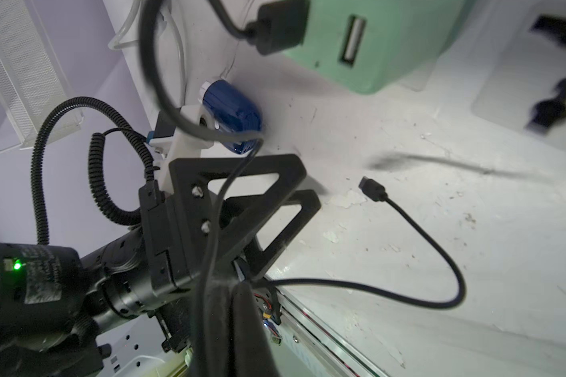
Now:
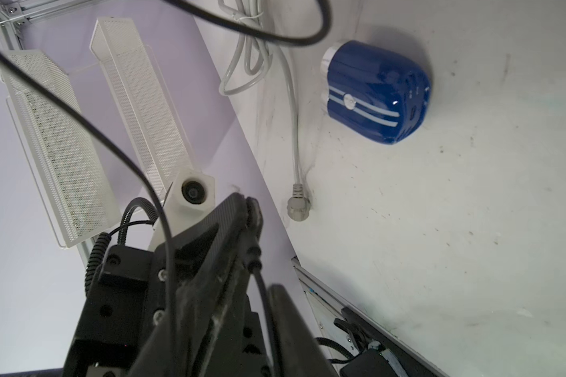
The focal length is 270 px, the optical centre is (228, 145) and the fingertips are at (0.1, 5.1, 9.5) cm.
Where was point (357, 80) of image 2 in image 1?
[222, 110]
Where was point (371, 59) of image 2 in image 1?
[233, 100]
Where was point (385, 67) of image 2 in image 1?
[241, 109]
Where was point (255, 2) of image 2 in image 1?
out of view
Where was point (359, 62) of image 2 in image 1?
[225, 98]
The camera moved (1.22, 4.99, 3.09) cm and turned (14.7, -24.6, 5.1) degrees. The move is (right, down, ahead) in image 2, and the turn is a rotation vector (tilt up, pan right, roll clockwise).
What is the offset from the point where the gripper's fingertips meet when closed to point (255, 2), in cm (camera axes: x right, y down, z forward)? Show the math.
Same point in image 1: out of view, so can't triangulate
Depth by eye ≈ 28.1 cm
Right of the camera ≈ 2.8 cm
Down from the camera ≈ -13.9 cm
Offset = (right, down, depth) - fingertips = (2.8, -13.9, 28.1) - (0.1, 5.1, 9.5) = (2.7, -19.0, 18.6) cm
Is that point where the fingertips would close? no
